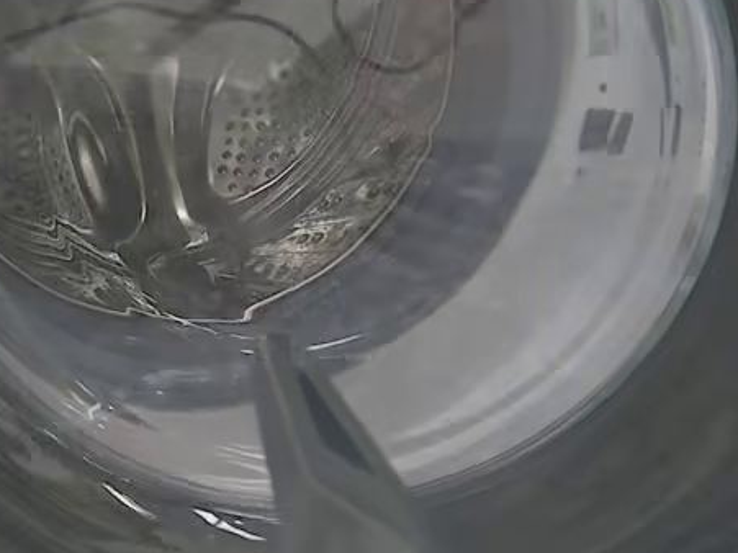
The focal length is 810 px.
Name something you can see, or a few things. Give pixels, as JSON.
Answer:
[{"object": "perforated drum", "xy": [138, 166]}]

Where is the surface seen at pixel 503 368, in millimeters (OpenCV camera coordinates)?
(72, 53, 498)

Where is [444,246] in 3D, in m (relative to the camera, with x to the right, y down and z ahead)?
(0.038, -0.016, 0.470)

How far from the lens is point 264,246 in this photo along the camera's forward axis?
455 millimetres

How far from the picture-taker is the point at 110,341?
423 mm

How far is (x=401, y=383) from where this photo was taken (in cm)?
49.1

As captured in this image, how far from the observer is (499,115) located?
44.6cm

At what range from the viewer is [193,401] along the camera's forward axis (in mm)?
419

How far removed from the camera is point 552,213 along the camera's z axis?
0.48 meters

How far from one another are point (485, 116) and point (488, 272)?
86 mm

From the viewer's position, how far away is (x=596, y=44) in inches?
17.31

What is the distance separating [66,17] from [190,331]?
0.602 ft

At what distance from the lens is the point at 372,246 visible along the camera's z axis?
46.8 centimetres
